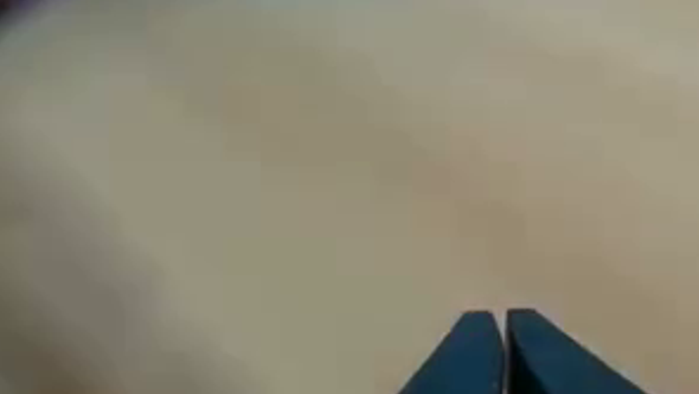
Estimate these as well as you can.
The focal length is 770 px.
Query: Estimate the distance between the camera and the surface at (586, 110). Tell me briefly.
Result: 20.4 cm.
Query: Estimate the distance between the camera and the surface at (31, 283). Tell me briefly.
Result: 45.1 cm.
Query: Estimate the distance between the camera and the surface at (479, 226). Tell me briefly.
Result: 19.1 cm.
Query: Estimate the distance between the camera and the surface at (560, 198). Tell me briefly.
Result: 18.8 cm.
Query: Estimate the distance between the camera and the surface at (574, 141). Tell me briefly.
Result: 19.9 cm.
Query: Estimate the distance between the camera and the surface at (657, 179). Tell me briefly.
Result: 18.2 cm.
Query: Where along the depth axis is the surface at (143, 84), counting from the camera? Tell me briefly.
Result: 27.8 cm, roughly.
Query: How far off is the surface at (560, 198) from the surface at (586, 110)? Tell me briefly.
Result: 3.1 cm
